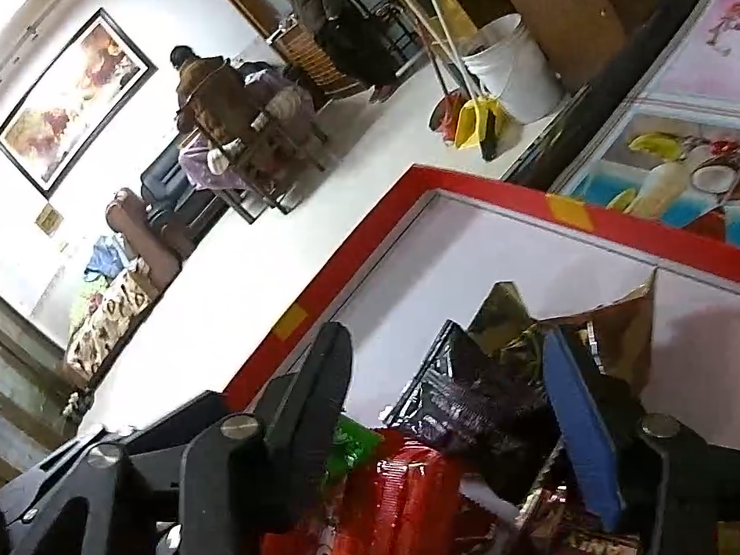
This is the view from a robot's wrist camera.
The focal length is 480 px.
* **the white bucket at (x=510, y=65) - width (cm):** 25.5
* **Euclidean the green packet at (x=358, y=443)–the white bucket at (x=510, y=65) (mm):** 1701
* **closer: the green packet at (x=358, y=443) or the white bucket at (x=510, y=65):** green packet
